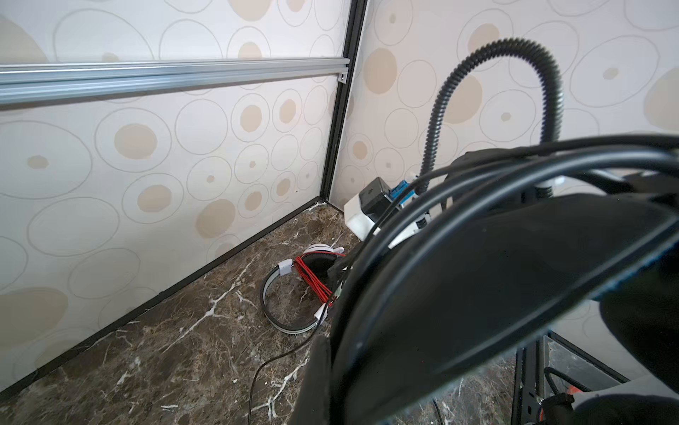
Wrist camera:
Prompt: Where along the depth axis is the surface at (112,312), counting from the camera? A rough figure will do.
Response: 0.49 m

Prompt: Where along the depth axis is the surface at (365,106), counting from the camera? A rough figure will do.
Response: 0.73 m

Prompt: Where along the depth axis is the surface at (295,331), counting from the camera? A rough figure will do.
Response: 0.51 m

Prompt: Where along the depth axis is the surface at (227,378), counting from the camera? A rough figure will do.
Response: 0.45 m

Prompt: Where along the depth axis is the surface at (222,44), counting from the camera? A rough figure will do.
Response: 0.42 m

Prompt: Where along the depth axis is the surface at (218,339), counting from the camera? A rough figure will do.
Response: 0.49 m

